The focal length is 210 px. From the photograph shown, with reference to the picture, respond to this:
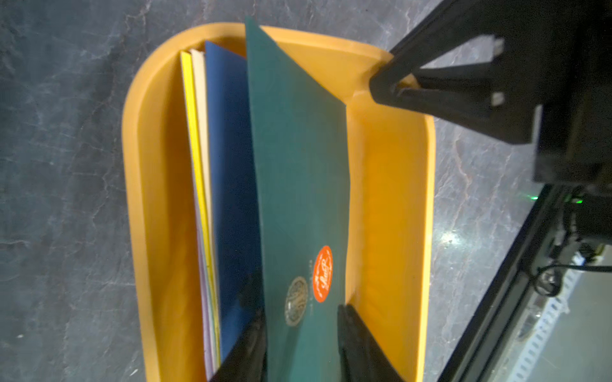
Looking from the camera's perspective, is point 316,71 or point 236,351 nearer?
point 236,351

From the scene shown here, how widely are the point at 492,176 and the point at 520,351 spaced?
0.230 metres

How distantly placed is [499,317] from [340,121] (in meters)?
0.314

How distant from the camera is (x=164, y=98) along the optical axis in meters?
0.095

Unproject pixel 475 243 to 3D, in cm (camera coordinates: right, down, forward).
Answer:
(19.9, 5.5, 24.7)

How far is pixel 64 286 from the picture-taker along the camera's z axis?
0.465 ft

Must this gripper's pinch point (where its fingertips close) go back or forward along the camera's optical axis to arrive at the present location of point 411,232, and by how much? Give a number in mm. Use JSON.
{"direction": "forward", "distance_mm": 54}

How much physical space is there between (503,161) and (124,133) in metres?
0.344

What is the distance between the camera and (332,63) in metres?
0.117

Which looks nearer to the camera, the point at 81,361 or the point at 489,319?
the point at 81,361

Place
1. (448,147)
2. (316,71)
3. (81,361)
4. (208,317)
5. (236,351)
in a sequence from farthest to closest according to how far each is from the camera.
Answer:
(448,147)
(81,361)
(316,71)
(208,317)
(236,351)

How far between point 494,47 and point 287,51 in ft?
0.272

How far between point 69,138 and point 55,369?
0.146 meters

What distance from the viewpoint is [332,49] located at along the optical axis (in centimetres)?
10.6

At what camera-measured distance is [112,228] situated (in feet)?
0.480

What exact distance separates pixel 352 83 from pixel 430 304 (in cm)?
23.4

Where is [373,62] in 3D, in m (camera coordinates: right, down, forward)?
(0.039, -0.067, 0.118)

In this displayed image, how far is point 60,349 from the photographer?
0.474 feet

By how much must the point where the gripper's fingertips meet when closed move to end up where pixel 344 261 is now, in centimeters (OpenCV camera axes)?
(3.2, 0.1, 7.3)

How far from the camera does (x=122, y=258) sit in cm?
15.0

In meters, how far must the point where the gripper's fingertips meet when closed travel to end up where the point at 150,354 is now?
0.074

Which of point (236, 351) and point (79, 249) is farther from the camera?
point (79, 249)

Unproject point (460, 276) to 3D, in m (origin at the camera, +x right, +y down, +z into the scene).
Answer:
(0.180, 0.090, 0.246)

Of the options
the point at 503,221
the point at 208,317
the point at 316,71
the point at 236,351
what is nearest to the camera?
the point at 236,351

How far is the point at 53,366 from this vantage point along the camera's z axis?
0.144 m

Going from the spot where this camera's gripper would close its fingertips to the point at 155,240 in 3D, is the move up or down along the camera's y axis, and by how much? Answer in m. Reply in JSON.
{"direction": "up", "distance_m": 0.030}

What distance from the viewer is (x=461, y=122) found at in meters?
0.107
